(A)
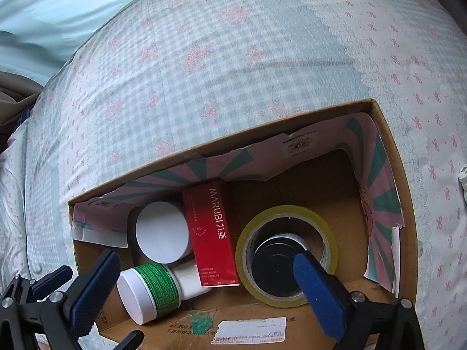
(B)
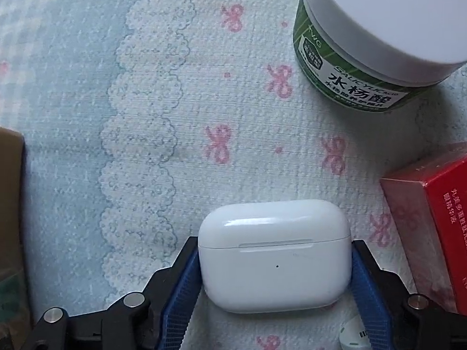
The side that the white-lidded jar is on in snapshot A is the left.
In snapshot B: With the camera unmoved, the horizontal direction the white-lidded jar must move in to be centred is left.
